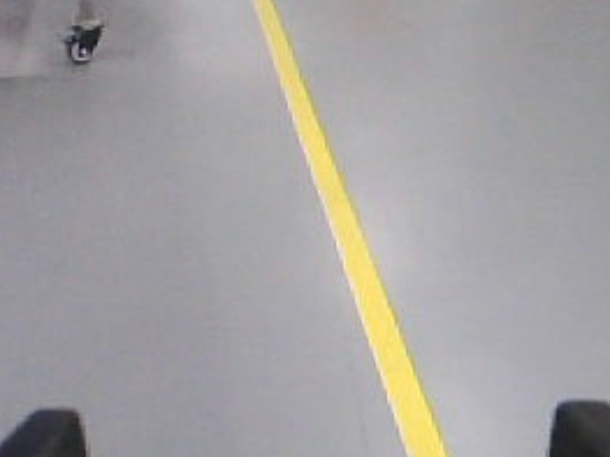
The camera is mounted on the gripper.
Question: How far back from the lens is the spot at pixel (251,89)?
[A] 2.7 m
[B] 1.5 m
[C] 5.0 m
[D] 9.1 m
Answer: A

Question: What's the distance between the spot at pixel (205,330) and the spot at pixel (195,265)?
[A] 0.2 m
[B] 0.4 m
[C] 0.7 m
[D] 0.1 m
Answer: A

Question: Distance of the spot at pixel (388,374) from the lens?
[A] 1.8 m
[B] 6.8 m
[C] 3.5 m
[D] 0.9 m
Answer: A

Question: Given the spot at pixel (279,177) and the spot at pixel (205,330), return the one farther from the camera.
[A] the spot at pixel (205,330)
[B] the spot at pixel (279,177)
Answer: B

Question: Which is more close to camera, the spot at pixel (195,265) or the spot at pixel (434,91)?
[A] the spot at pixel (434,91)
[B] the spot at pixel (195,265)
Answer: B

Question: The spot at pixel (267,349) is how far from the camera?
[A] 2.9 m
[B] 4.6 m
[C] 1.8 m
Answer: C

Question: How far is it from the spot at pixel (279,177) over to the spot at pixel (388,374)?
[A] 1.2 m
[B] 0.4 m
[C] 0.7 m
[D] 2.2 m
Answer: C

